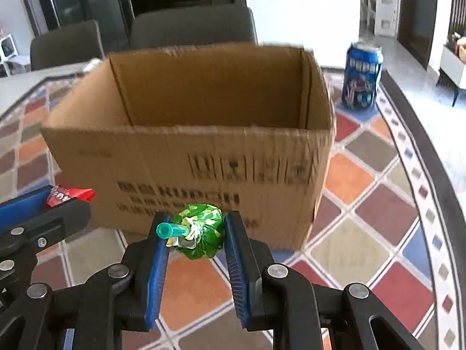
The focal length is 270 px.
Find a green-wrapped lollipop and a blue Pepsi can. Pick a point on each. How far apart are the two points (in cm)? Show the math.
Green-wrapped lollipop: pixel (196, 231), depth ≈ 10.4 cm
Blue Pepsi can: pixel (364, 59), depth ≈ 34.3 cm
Offset in the image plane ≈ 30.1 cm
Depth offset = 34.3 − 10.4 = 23.9 cm
Straight-line distance = √(offset in the image plane² + depth offset²) = √(30.1² + 23.9²) = 38.4 cm
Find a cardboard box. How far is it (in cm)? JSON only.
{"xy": [186, 137], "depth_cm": 16.9}
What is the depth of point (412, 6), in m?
2.160
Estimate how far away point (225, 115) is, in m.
0.326
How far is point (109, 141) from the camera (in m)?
0.190
